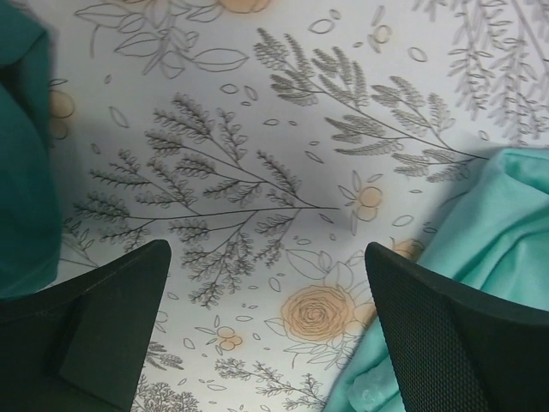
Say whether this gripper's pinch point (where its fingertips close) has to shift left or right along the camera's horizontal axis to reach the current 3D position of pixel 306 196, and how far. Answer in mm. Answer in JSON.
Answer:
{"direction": "right", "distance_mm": 19}

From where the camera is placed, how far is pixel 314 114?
139mm

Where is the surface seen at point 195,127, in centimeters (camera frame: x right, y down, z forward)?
(-3.0, -3.4, 14.0)

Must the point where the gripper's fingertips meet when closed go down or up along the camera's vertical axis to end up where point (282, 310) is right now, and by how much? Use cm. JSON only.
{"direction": "down", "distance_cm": 3.7}

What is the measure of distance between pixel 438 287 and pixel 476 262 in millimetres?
84

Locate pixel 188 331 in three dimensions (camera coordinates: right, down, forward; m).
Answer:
(-0.044, 0.068, 0.186)

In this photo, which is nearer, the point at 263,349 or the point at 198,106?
the point at 198,106

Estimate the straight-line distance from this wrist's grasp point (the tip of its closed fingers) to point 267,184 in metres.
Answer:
0.029

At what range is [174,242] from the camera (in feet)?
0.533

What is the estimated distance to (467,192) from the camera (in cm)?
15.6

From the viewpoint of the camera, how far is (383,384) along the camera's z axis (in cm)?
17.6

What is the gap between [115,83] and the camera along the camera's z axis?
0.132 metres

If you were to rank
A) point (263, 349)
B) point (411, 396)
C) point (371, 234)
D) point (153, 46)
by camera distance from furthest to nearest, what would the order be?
1. point (263, 349)
2. point (371, 234)
3. point (153, 46)
4. point (411, 396)

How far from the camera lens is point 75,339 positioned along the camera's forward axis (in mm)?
80

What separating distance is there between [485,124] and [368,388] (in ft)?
0.479

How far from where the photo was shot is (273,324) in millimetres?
186

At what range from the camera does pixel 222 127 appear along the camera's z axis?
14.1 cm

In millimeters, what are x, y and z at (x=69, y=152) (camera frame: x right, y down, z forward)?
(-85, -24, 143)

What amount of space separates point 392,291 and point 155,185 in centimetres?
10.7

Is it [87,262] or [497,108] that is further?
[87,262]

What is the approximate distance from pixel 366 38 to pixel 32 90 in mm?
126

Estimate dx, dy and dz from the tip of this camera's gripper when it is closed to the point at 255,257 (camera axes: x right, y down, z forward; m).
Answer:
(-0.005, 0.006, 0.018)

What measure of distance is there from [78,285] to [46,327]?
0.025 meters

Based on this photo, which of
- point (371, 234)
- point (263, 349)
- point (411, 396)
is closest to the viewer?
point (411, 396)

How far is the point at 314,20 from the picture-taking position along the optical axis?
0.125 meters

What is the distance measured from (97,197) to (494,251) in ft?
0.606

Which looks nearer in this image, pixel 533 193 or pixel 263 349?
pixel 533 193
